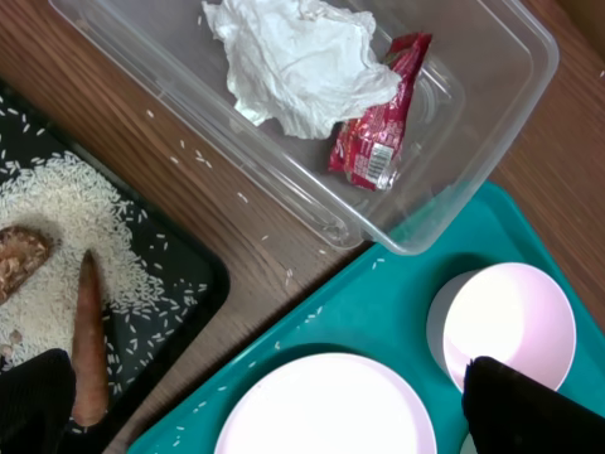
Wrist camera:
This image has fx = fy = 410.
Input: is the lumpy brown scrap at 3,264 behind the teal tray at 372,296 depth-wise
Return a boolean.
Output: false
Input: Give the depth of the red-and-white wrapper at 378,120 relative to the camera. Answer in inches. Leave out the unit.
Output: 13.3
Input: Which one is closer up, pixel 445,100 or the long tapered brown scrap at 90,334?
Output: long tapered brown scrap at 90,334
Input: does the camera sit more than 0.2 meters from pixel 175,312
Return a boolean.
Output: true
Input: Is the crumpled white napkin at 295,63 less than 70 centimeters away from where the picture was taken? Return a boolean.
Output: true
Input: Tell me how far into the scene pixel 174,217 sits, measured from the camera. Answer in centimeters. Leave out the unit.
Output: 32.0
